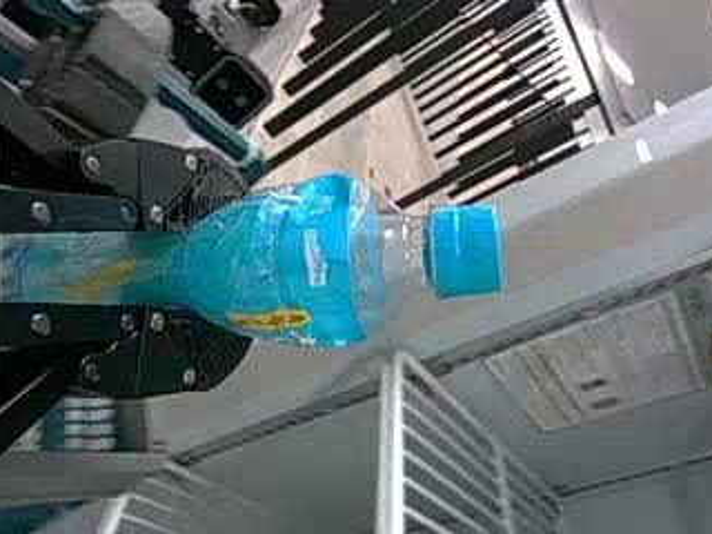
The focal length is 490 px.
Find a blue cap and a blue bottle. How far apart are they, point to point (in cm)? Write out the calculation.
Blue cap: at (463, 245), depth ≈ 11.2 cm
Blue bottle: at (301, 265), depth ≈ 10.9 cm
Offset across the image ≈ 3.7 cm
Depth offset = 11.2 - 10.9 = 0.3 cm
Distance = sqrt(offset across the image^2 + depth offset^2) = sqrt(3.7^2 + 0.3^2) = 3.7 cm
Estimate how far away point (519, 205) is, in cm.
28.7
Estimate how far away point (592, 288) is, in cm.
31.5
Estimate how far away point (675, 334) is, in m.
0.348
